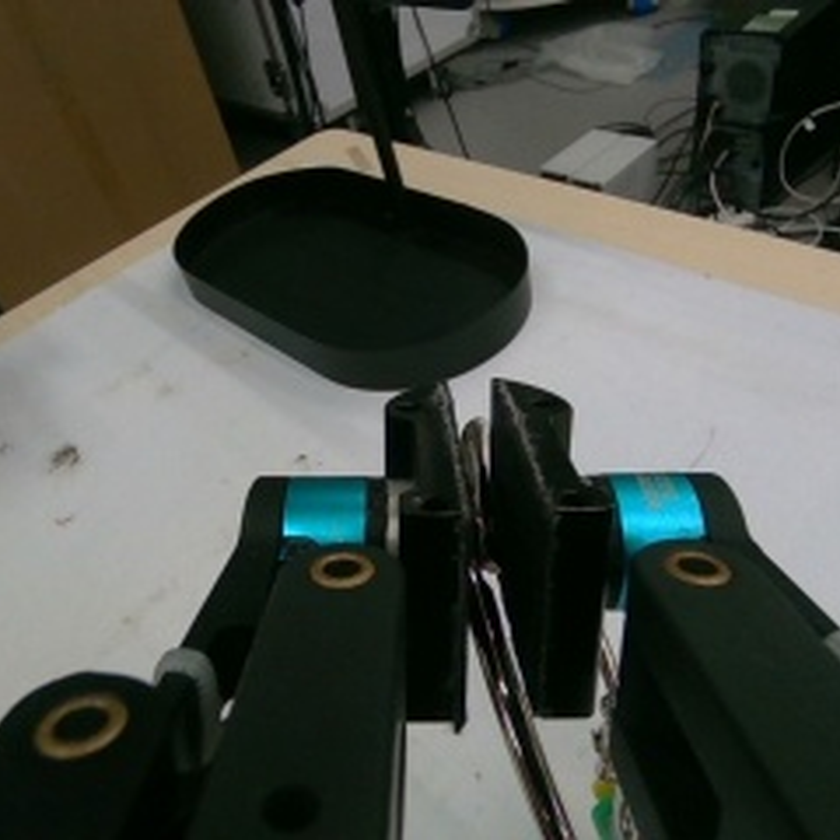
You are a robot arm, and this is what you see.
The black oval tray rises 0.03 m from the tabletop.
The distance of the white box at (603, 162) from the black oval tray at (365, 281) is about 1.25 m.
